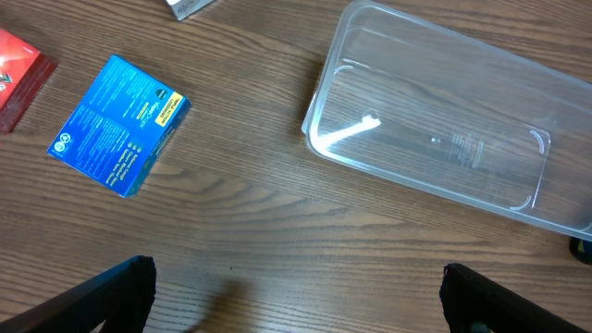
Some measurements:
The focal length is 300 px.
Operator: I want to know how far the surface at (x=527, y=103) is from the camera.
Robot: Somewhere near 14.4 in.
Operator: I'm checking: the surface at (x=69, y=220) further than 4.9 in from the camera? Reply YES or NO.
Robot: YES.
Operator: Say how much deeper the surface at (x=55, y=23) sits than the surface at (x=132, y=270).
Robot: By about 8.5 in.
